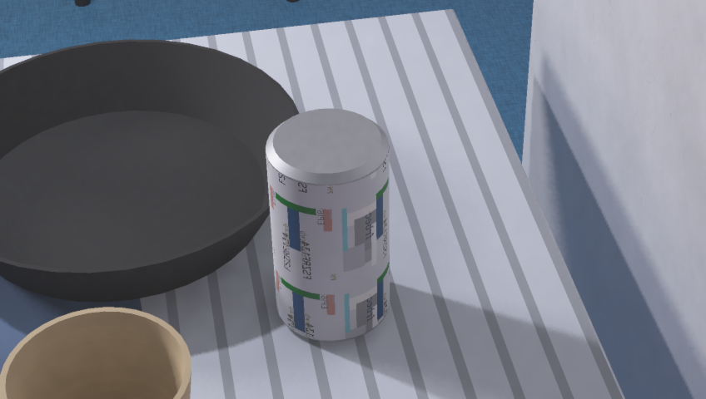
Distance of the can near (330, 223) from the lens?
It's roughly 76.1 cm from the lens.
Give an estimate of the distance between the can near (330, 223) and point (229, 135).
About 22.8 cm, straight-line.
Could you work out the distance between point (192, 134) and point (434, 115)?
Roughly 16.6 cm.
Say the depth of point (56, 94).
The depth is 98.1 cm.
